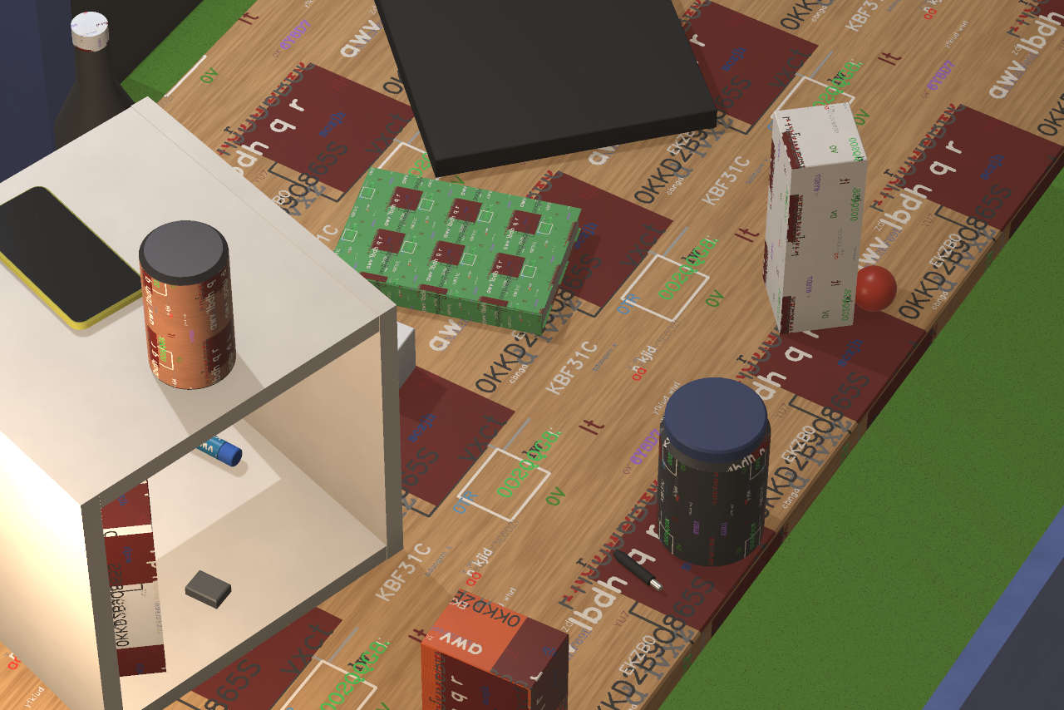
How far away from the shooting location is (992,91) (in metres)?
3.725

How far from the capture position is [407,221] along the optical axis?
357.3 centimetres

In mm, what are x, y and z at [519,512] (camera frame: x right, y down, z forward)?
(-10, 130, 3382)

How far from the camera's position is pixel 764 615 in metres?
4.479

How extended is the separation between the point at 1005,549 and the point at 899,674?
218 mm

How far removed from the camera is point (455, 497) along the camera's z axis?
3.393 m

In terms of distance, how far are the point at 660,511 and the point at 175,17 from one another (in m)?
1.924

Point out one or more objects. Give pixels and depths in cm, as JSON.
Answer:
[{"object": "phone", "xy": [64, 259], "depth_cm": 316.1}, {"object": "ball", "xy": [874, 288], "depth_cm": 350.9}]

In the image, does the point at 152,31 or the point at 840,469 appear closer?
the point at 840,469

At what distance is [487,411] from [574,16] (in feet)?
1.550

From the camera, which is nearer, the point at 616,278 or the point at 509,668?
the point at 509,668

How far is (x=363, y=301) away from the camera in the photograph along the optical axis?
3.144 metres

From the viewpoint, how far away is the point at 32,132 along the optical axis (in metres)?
4.575

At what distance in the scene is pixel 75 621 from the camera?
3134 mm

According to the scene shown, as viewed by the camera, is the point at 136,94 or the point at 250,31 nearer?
the point at 250,31

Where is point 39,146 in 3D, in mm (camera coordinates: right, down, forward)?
(-550, -233, 4585)

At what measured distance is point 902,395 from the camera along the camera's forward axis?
185.01 inches

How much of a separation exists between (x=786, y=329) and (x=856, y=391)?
0.287 feet
